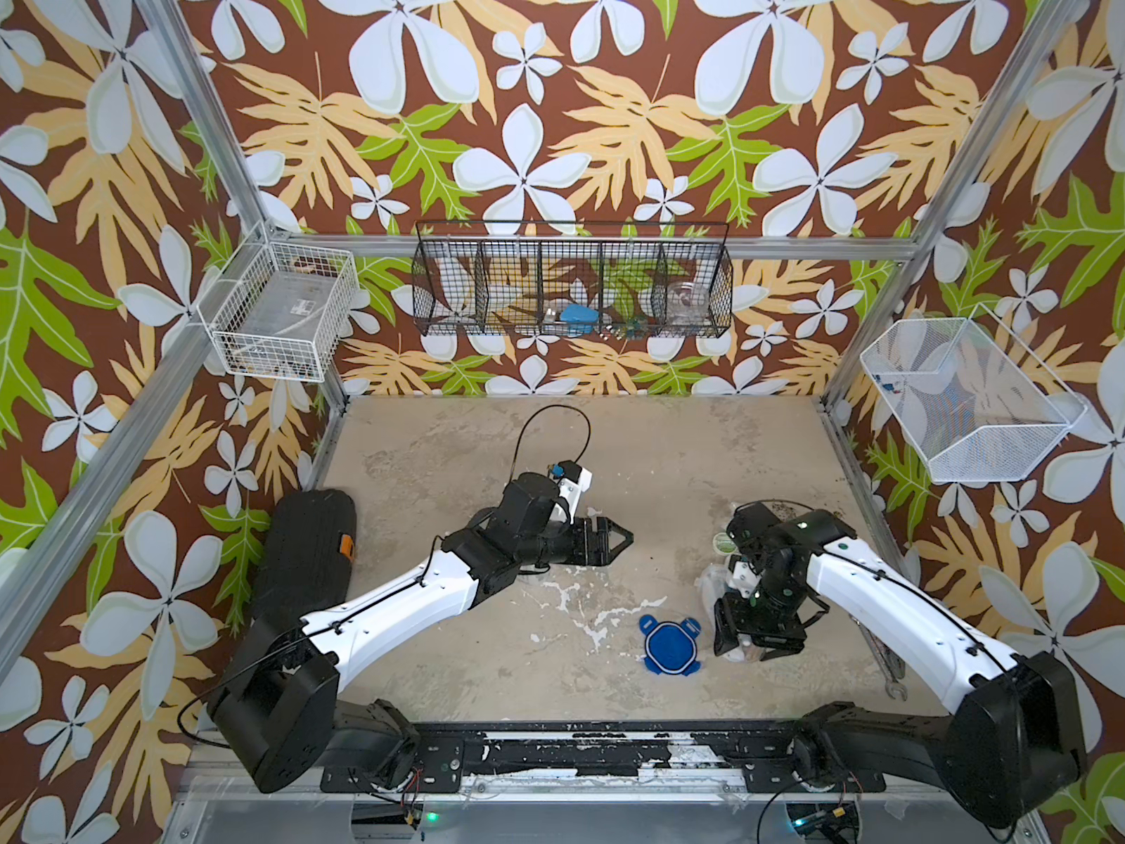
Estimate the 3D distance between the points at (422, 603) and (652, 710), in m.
0.480
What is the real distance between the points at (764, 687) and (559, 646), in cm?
33.8
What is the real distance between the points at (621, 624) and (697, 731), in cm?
19.6
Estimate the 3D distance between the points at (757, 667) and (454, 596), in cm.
56.9
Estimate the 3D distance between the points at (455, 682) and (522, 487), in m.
0.411
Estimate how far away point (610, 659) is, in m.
0.861
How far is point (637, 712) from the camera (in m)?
0.810
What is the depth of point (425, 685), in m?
0.832
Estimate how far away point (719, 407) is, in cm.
122.2
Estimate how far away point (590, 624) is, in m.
0.894
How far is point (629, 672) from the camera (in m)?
0.844
